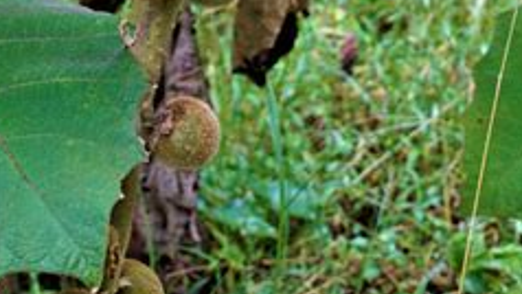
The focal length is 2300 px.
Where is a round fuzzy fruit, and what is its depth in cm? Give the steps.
Position in the image: (185, 134)
Edge pixels: (176, 167), (196, 99)
Size in pixels = √((196 − 176)² + (167 − 99)²) = 71 px
True size ≈ 4.1 cm
Depth = focal length × true size ÷ size in pixels = 2300 × 4.1 ÷ 71 = 132.8 cm
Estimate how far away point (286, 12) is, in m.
1.801
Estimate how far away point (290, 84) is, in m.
2.431
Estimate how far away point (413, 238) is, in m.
2.107
